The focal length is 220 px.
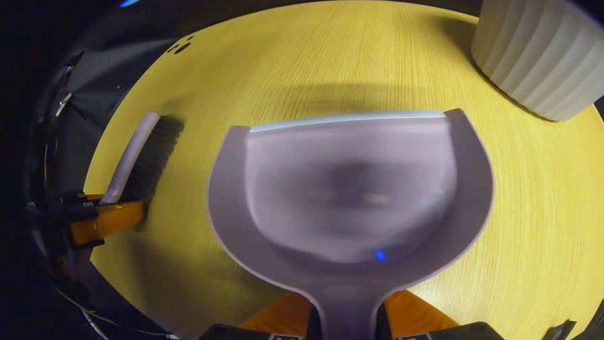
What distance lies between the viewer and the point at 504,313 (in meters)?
0.083

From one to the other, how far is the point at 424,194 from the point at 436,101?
0.118 metres

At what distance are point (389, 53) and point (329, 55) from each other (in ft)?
0.247

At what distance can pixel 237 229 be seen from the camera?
0.150 metres

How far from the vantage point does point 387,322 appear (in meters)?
0.073

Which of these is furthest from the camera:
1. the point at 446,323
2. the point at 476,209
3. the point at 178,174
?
the point at 178,174

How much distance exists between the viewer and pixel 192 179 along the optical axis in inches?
8.48

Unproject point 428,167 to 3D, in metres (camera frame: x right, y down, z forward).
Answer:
(0.097, -0.003, 0.147)

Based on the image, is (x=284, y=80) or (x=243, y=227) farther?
(x=284, y=80)

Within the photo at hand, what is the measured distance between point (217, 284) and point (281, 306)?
10.1cm

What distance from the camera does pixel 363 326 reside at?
8.0 cm

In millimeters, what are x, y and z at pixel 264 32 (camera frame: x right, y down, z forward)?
(-80, -267, 300)

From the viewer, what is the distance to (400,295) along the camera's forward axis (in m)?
0.097

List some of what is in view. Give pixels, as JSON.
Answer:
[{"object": "ribbed white bin", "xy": [539, 52]}]

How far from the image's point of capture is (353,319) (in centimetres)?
8.6

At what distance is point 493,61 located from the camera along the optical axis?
14.3 centimetres

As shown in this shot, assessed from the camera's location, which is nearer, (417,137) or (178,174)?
(417,137)

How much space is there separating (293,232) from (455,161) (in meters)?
0.144
